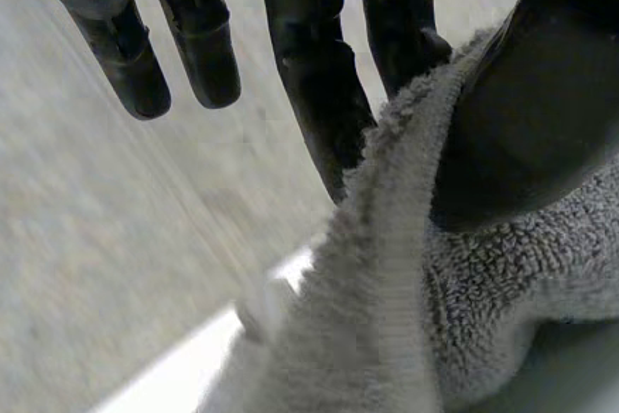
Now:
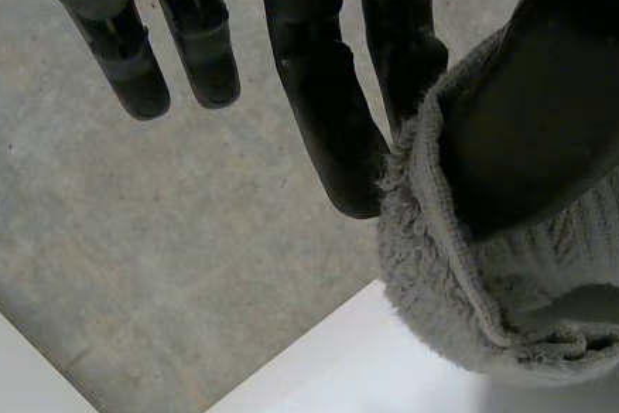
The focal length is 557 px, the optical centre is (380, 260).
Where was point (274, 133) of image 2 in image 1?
out of view
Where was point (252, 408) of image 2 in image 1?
out of view
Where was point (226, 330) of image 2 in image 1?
out of view
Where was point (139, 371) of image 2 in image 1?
out of view
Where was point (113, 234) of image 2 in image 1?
out of view
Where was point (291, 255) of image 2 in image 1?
out of view
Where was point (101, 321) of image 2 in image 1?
out of view
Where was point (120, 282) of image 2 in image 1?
out of view
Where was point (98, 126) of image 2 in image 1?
out of view
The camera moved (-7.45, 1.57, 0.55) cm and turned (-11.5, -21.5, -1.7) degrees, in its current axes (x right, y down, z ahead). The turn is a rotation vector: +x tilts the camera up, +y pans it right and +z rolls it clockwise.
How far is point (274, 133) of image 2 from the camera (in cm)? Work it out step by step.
Same point in image 1: out of view, so can't triangulate
Depth by eye ≈ 60.9 cm
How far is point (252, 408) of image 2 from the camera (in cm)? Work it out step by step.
Same point in image 1: out of view, so can't triangulate
Depth by eye ≈ 54.5 cm
